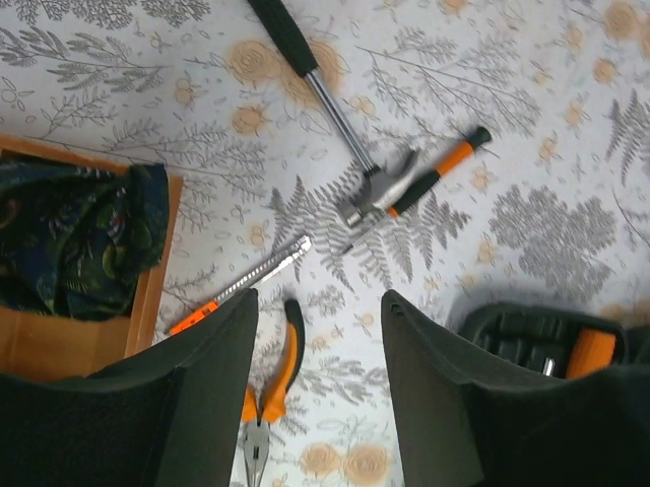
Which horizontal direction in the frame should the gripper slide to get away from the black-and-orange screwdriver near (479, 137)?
left

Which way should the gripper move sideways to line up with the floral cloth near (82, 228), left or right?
left

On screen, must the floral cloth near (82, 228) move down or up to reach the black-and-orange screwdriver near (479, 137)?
up

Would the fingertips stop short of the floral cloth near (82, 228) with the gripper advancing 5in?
No.

